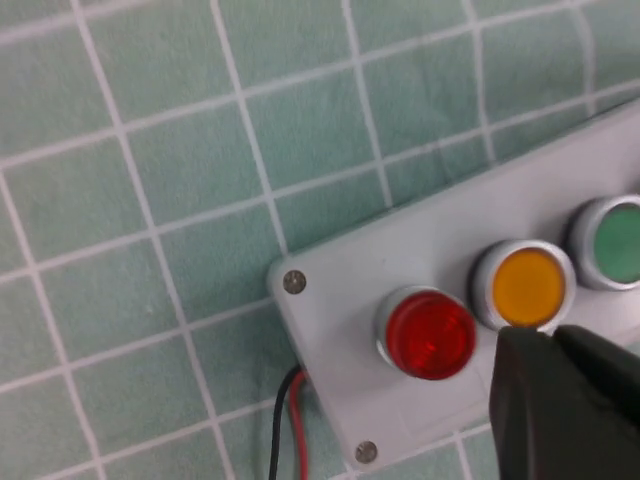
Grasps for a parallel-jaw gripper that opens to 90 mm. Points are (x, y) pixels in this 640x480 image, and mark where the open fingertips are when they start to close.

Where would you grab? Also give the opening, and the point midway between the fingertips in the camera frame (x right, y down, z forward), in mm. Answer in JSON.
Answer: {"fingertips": [[370, 393], [462, 262]], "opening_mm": 48, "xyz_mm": [31, 24, 183]}

